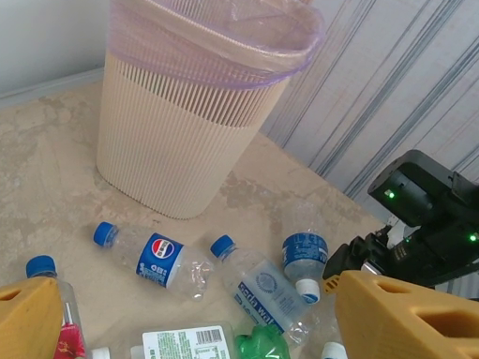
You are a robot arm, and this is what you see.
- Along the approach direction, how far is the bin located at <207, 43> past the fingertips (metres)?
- 0.299 metres.
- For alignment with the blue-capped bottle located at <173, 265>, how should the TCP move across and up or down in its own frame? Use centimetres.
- Left 2.5 centimetres, down 23.6 centimetres.
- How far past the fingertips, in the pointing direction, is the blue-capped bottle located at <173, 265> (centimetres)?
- 26.4 centimetres.
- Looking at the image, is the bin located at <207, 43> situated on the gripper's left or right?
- Right.
